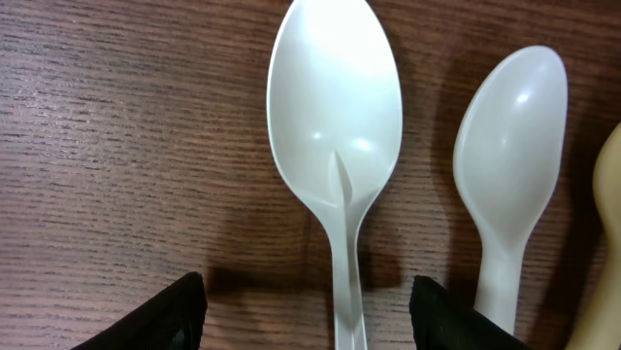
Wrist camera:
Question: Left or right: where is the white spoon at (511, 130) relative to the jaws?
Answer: right

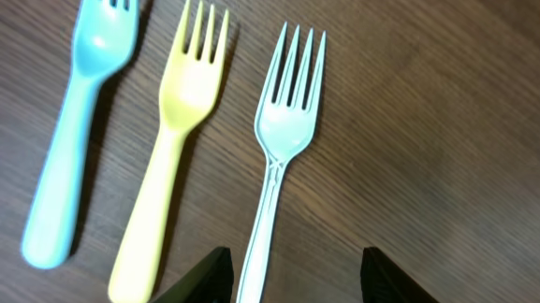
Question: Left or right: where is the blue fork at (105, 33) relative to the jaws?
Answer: left

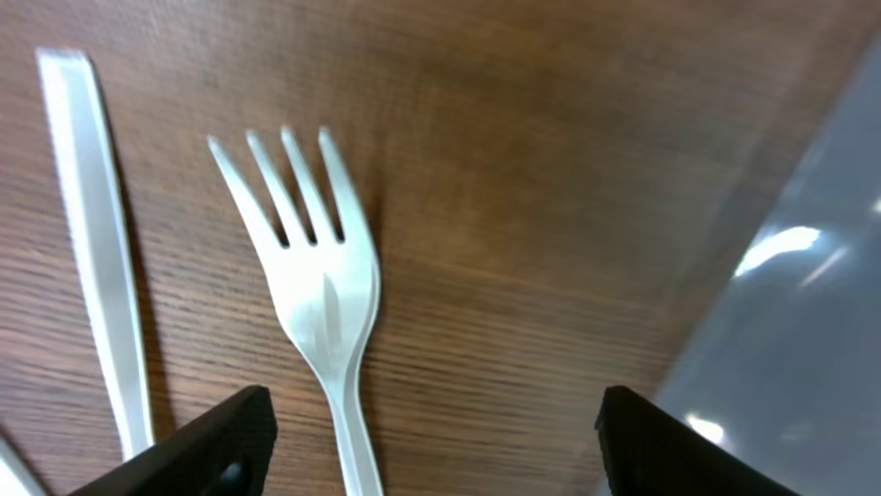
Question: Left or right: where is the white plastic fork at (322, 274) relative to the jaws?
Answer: left

